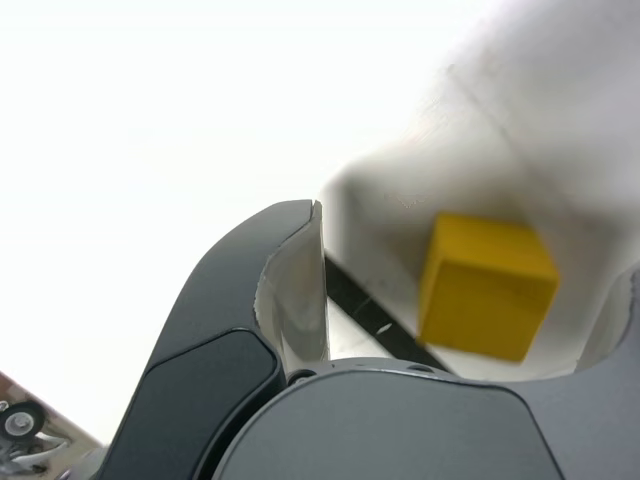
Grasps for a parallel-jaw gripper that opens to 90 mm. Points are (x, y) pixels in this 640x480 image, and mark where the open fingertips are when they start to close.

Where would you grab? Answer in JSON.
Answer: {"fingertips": [[408, 309], [513, 202]]}

